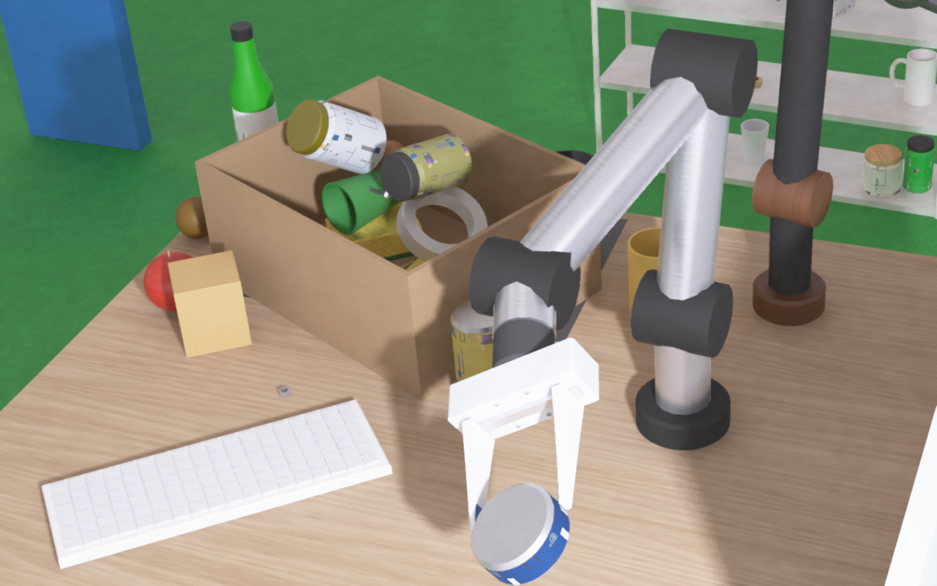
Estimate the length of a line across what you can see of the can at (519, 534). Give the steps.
Real size ≈ 8.3 cm
Endpoints: (486, 568), (555, 499)
Size in the image = √((555 − 486)² + (568 − 499)²) = 98 px
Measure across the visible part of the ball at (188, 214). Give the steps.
Real size ≈ 5.3 cm
Endpoints: (186, 198), (193, 238)
Size in the image = √((193 − 186)² + (238 − 198)²) = 41 px
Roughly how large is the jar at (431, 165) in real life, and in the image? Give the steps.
Real size ≈ 11.4 cm
Endpoints: (382, 182), (469, 153)
Size in the image = √((469 − 382)² + (182 − 153)²) = 92 px
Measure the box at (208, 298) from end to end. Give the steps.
Real size ≈ 11.5 cm
Endpoints: (200, 257), (219, 350)
Size in the image = √((219 − 200)² + (350 − 257)²) = 95 px
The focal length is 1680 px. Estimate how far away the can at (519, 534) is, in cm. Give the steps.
Distance = focal length × real size ÷ size in the image = 1680 × 8.3 ÷ 98 = 142.3 cm
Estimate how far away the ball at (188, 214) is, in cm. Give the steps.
Distance = focal length × real size ÷ size in the image = 1680 × 5.3 ÷ 41 = 217.2 cm
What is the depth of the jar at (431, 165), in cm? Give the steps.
Distance = focal length × real size ÷ size in the image = 1680 × 11.4 ÷ 92 = 208.2 cm
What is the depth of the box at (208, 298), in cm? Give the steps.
Distance = focal length × real size ÷ size in the image = 1680 × 11.5 ÷ 95 = 203.4 cm
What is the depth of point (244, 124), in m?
2.304
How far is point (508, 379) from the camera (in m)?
1.538
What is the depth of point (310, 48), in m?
4.763
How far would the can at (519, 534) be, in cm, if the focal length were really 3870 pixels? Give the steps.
Distance = focal length × real size ÷ size in the image = 3870 × 8.3 ÷ 98 = 327.8 cm
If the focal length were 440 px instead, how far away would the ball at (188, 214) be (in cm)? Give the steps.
Distance = focal length × real size ÷ size in the image = 440 × 5.3 ÷ 41 = 56.9 cm
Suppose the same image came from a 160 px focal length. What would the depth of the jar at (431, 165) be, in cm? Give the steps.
Distance = focal length × real size ÷ size in the image = 160 × 11.4 ÷ 92 = 19.8 cm
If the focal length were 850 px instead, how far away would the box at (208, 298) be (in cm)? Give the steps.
Distance = focal length × real size ÷ size in the image = 850 × 11.5 ÷ 95 = 102.9 cm
